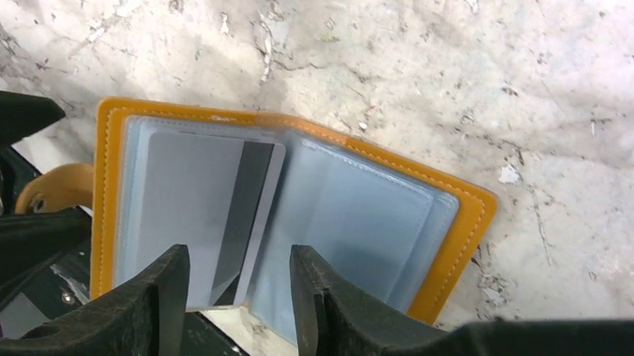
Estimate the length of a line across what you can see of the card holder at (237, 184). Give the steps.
Real span ≈ 13.9 cm
Edges: (94, 185), (464, 266)
Span in pixels = √((464 - 94)² + (266 - 185)²) = 379 px
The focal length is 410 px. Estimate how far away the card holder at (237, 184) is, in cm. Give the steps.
Distance from the camera = focal length · real span / span in pixels = 410 · 13.9 / 379 = 15.0 cm
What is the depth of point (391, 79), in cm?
14.6
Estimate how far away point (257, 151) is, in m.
0.158
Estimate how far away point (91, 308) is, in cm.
8.8
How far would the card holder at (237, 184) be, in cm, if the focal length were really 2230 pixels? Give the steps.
Distance from the camera = focal length · real span / span in pixels = 2230 · 13.9 / 379 = 81.8 cm
